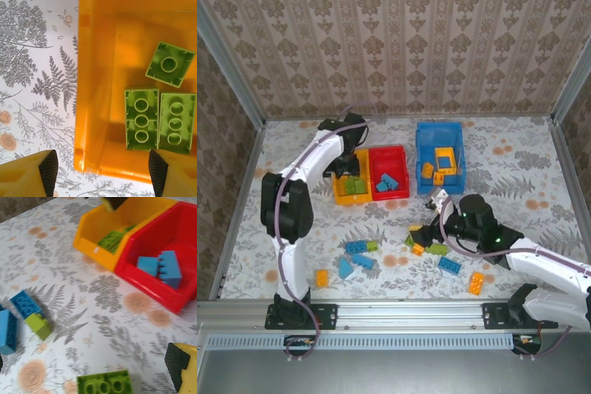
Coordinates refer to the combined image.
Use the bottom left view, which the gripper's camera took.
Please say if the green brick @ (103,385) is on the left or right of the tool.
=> Going by the photo, right.
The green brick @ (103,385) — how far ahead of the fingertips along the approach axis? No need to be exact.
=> 7 centimeters in the pointing direction.
